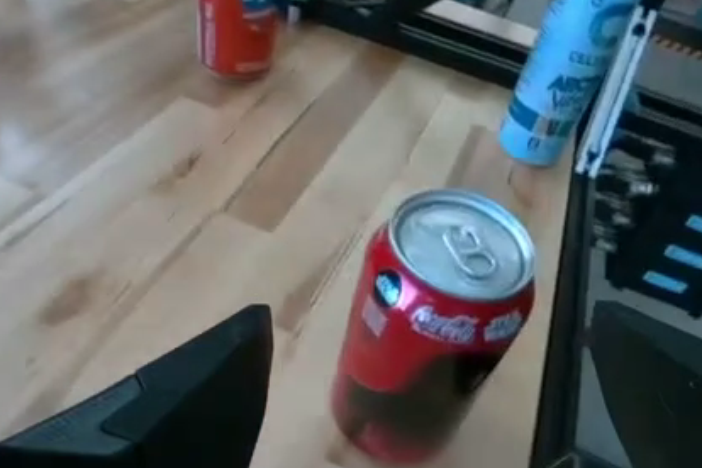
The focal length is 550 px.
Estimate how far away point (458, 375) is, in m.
0.20
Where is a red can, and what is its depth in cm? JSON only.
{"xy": [443, 290], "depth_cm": 17.9}
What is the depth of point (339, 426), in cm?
26.5
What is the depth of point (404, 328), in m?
0.19
